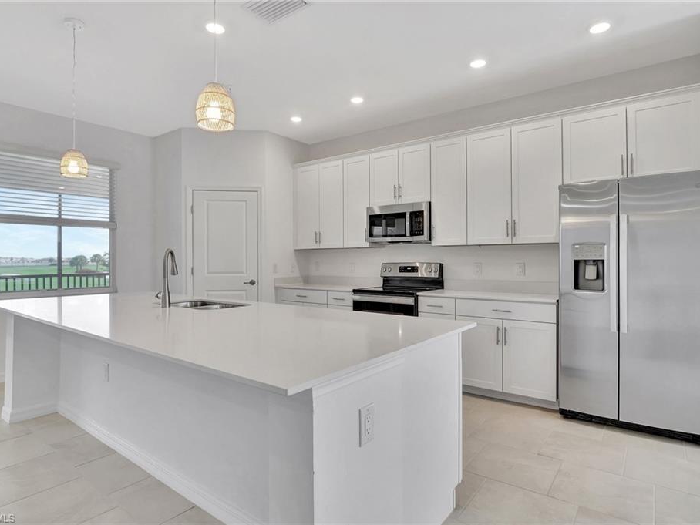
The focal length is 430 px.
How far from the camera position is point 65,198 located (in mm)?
4665

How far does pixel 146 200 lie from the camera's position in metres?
5.29

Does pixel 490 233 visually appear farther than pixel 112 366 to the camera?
Yes

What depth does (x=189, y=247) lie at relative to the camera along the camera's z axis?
495 centimetres

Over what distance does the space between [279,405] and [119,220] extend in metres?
4.57

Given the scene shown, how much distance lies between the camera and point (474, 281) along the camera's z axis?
13.9 ft

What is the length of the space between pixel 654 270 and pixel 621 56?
1655 mm

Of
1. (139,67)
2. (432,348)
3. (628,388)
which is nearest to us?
(432,348)

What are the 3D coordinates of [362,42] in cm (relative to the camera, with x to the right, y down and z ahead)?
(9, -155, 300)

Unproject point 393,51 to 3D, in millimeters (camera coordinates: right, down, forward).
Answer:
(319, -1542, 3123)

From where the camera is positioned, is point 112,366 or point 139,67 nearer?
point 112,366

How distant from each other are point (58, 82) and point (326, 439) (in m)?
3.99

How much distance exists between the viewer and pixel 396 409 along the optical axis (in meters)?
1.58

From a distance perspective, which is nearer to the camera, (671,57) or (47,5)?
(47,5)

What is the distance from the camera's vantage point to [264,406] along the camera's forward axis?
1.74 m

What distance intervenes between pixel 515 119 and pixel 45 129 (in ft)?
15.4

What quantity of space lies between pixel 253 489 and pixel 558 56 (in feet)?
11.4

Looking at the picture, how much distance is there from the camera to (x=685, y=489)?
2.15m

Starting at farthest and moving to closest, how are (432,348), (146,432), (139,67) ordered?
1. (139,67)
2. (146,432)
3. (432,348)

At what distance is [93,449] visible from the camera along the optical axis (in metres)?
2.65

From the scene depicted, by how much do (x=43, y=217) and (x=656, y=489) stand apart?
18.1ft

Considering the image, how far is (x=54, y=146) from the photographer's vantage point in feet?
14.8

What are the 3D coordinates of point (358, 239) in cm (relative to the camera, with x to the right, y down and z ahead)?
(9, -26, 478)
